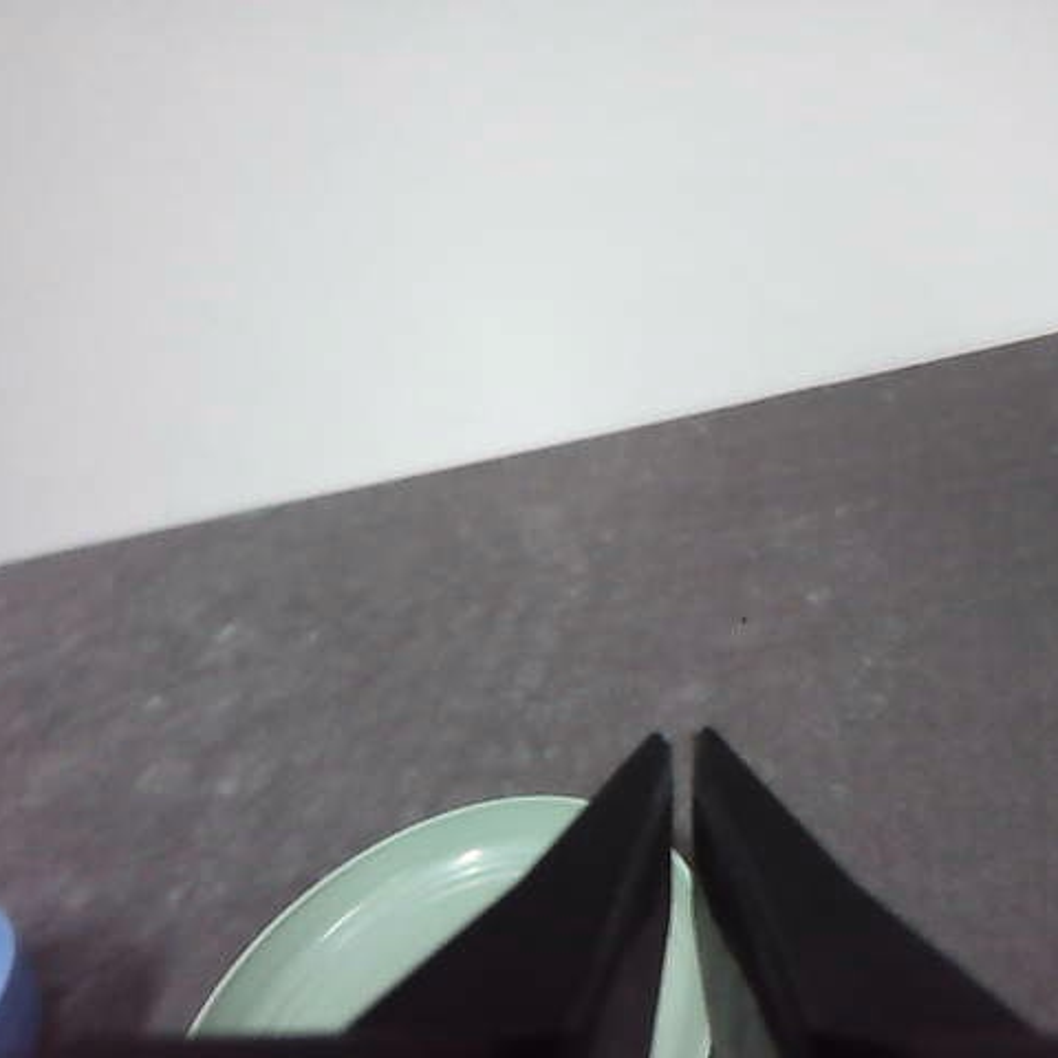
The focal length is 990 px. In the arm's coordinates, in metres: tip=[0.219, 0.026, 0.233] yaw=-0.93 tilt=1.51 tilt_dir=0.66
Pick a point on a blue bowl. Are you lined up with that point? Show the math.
Blue bowl: at (5, 1015)
Going straight down, the gripper lands: below the image
Error right in the image ≈ -0.307 m
Error up in the image ≈ 0.153 m
Image right, in the arm's axes = (cos(yaw), sin(yaw)) = (cos(-0.93), sin(-0.93)) = (0.598, -0.802)
Image up, in the arm's axes = (-sin(yaw), cos(yaw)) = (0.802, 0.598)
Move = error right · image right + error up · image up = -0.307 · (0.598, -0.802) + 0.153 · (0.802, 0.598) = (-0.061, 0.338) m
Goal = tip + move = (0.219, 0.026) + (-0.061, 0.338) = (0.158, 0.364) m
Length of the move = √((-0.061)² + 0.338²) = 0.343 m
Lined up (within 0.02 m)? 0.343 ≥ 0.02, so no
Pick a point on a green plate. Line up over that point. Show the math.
Green plate: at (382, 913)
Going straight down, the gripper lands: below the image
Error right in the image ≈ -0.193 m
Error up in the image ≈ 0.208 m
Image right, in the arm's axes = (cos(yaw), sin(yaw)) = (cos(-0.93), sin(-0.93)) = (0.598, -0.802)
Image up, in the arm's axes = (-sin(yaw), cos(yaw)) = (0.802, 0.598)
Move = error right · image right + error up · image up = -0.193 · (0.598, -0.802) + 0.208 · (0.802, 0.598) = (0.051, 0.279) m
Goal = tip + move = (0.219, 0.026) + (0.051, 0.279) = (0.270, 0.305) m
Length of the move = √(0.051² + 0.279²) = 0.284 m
Lined up before the move (within 0.02 m)? 0.284 ≥ 0.02, so no
